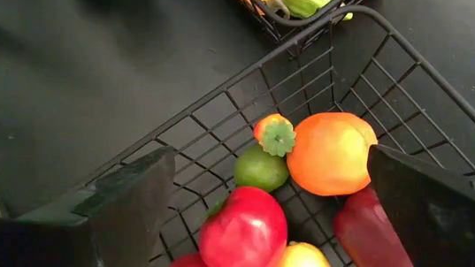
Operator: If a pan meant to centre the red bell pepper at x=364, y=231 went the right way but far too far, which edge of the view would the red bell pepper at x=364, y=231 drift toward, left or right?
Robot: left
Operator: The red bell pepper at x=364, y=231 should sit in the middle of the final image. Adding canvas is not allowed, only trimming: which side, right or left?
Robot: left
